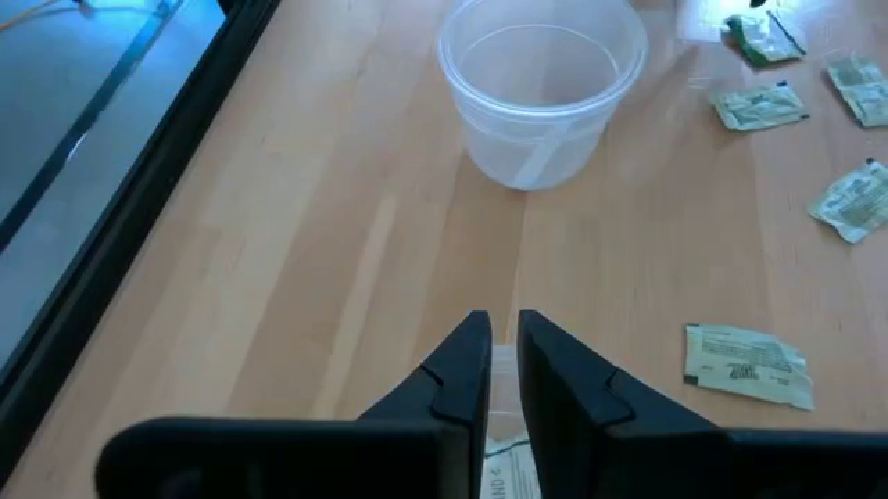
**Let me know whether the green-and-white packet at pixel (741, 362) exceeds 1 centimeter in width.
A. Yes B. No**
A

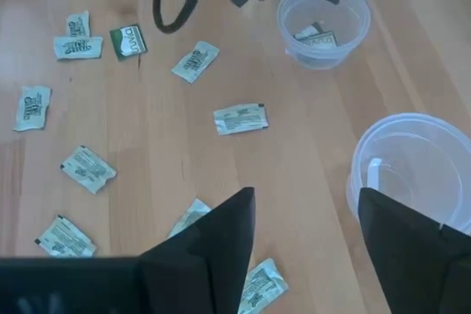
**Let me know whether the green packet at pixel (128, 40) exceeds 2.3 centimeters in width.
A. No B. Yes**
B

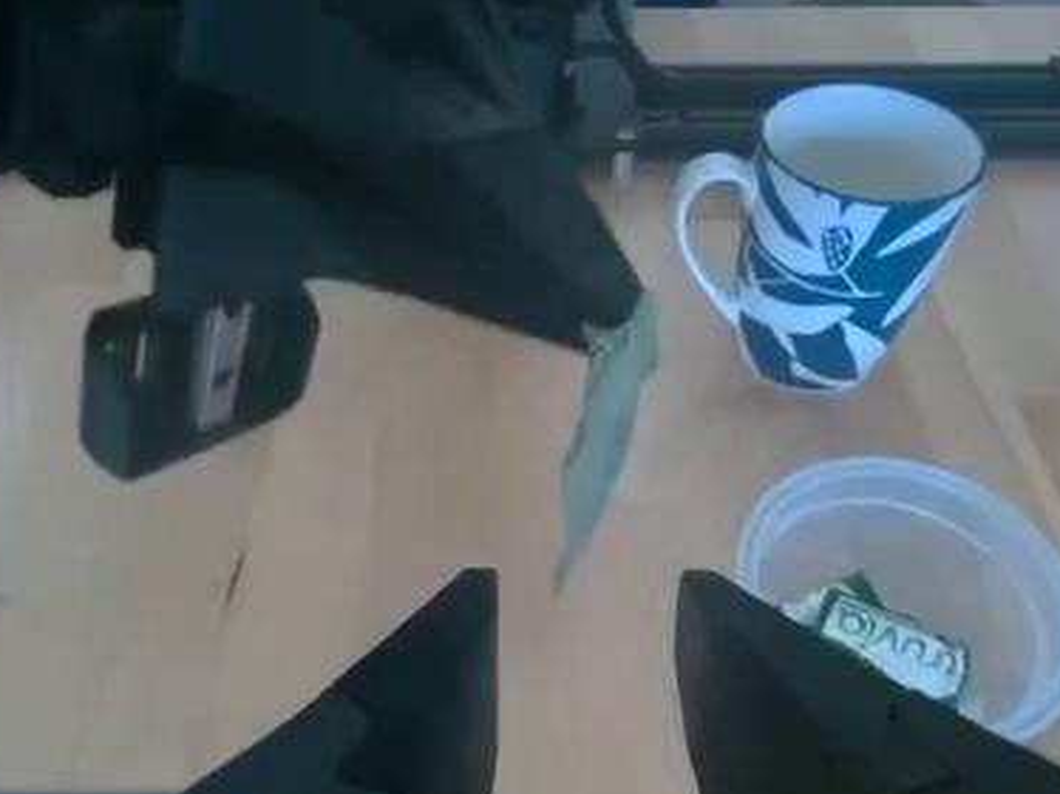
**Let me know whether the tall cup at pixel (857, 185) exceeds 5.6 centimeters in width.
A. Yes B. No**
A

